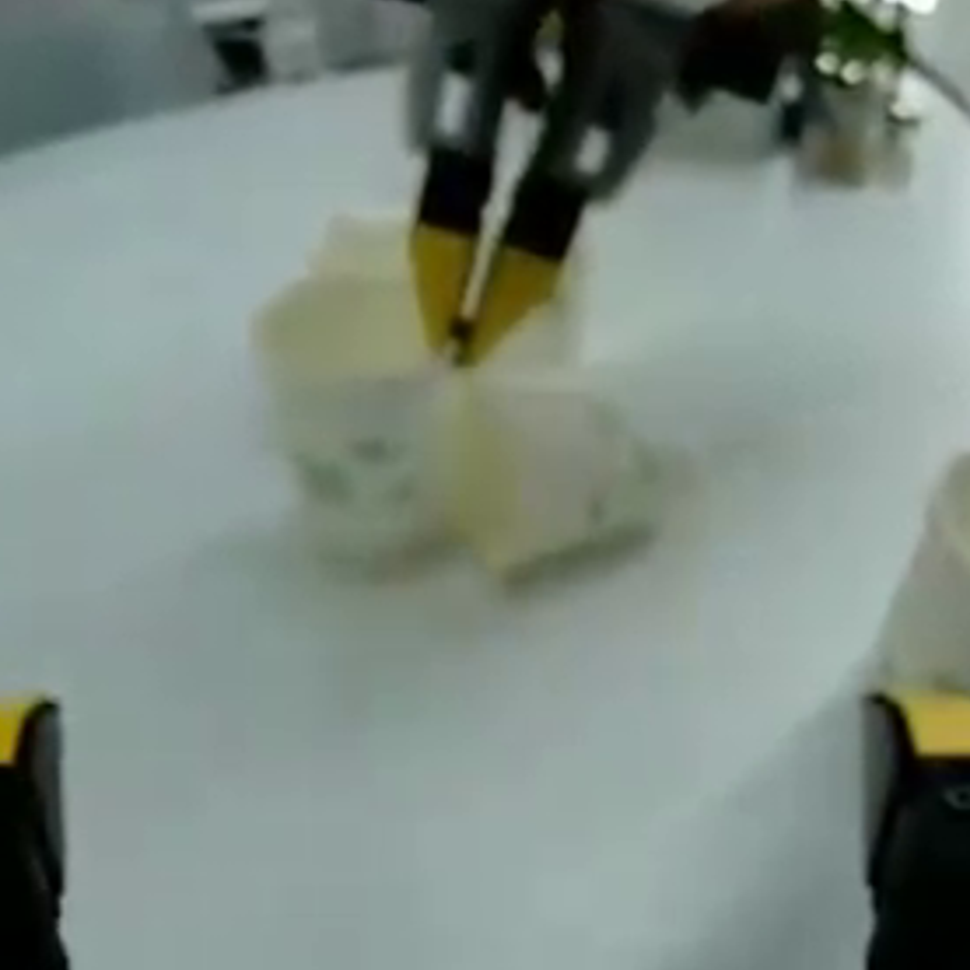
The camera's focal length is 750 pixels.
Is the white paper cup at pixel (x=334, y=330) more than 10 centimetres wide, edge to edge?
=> No
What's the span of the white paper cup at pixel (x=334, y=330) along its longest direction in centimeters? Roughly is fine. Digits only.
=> 11
